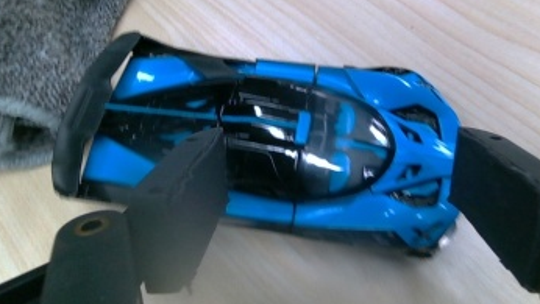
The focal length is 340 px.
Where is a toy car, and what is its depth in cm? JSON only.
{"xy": [341, 133], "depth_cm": 12.1}
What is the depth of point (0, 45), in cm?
15.5
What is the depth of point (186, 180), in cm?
7.1
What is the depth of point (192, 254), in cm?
7.4
